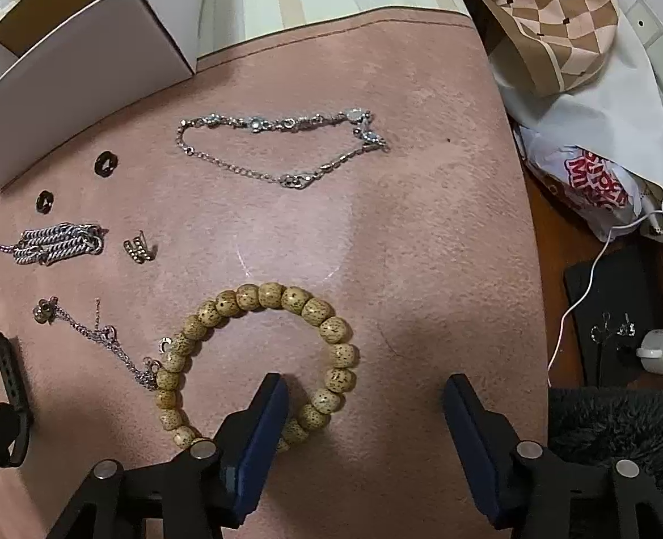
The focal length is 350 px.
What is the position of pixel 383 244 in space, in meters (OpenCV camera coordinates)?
(0.019, -0.010, 0.130)

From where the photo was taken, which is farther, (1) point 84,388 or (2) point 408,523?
(1) point 84,388

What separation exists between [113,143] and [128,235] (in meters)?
0.06

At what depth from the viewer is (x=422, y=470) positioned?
0.12 metres

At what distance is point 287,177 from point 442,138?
66 millimetres

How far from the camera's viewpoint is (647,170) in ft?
1.09

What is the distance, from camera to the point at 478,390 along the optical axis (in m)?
0.12

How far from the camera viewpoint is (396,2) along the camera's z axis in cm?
14.7

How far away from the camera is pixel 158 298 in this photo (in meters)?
0.14

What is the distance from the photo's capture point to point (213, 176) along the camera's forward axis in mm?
141

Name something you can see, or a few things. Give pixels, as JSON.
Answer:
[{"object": "thin bracelet", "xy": [277, 151]}, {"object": "wooden bead bracelet", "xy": [254, 361]}]

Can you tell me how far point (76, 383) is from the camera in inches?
5.37

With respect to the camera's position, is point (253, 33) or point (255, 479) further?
point (253, 33)

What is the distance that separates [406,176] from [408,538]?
0.15 m

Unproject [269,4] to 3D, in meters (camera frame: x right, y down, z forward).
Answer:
(-0.039, -0.150, 0.155)

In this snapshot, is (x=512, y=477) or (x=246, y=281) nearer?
(x=512, y=477)

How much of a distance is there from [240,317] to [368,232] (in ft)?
0.19

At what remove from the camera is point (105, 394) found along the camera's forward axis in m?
0.13
